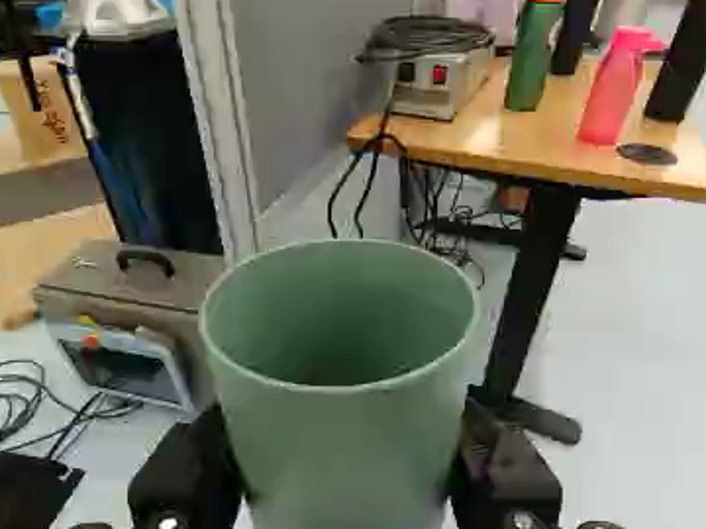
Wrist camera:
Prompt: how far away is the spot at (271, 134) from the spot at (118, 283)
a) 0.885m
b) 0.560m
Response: b) 0.560m

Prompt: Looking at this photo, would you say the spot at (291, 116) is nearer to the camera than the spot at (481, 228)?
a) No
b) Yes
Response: b) Yes

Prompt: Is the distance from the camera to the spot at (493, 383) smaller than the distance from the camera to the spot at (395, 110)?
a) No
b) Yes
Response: a) No

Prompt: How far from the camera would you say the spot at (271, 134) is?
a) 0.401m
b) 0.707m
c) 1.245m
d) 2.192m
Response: b) 0.707m

